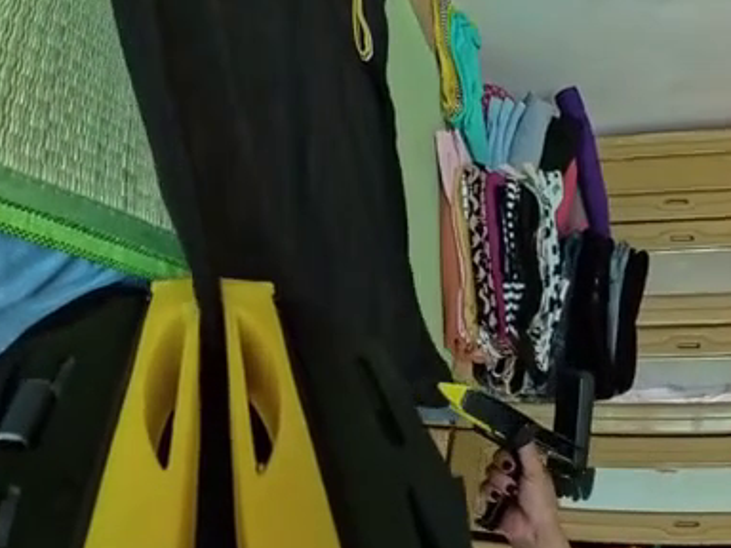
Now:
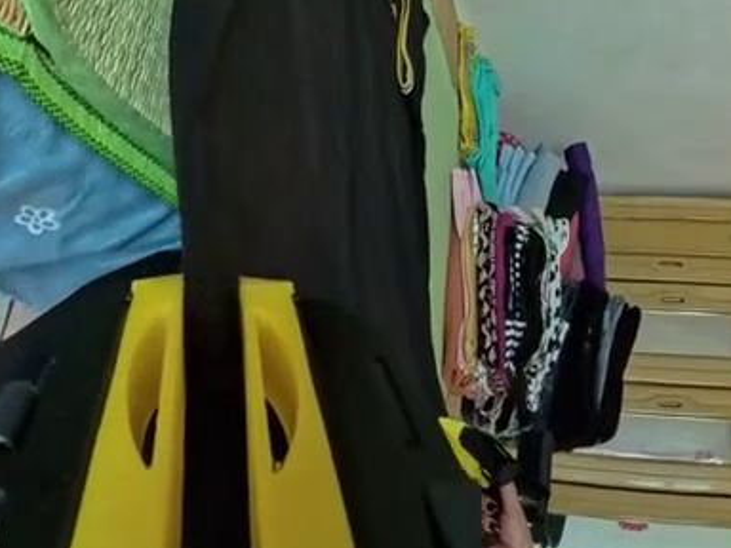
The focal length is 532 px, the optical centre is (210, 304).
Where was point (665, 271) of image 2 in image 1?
[671, 209]
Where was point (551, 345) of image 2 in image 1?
[552, 304]
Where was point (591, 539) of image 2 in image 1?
[621, 489]
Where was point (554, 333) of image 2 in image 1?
[555, 292]
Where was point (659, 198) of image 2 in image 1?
[659, 135]
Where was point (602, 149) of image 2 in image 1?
[594, 91]
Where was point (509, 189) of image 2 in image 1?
[500, 144]
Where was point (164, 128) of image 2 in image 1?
[46, 177]
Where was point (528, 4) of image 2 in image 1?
out of view
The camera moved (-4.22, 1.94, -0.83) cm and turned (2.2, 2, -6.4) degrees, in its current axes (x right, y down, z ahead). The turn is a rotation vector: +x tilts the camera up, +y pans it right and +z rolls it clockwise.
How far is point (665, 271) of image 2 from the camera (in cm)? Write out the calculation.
Match in image 1: (671, 209)
Lens distortion: too large to triangulate
Depth by eye ≈ 120.3 cm
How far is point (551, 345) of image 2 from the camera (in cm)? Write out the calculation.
Match in image 1: (552, 304)
Lens distortion: too large to triangulate
Depth by eye ≈ 68.6 cm
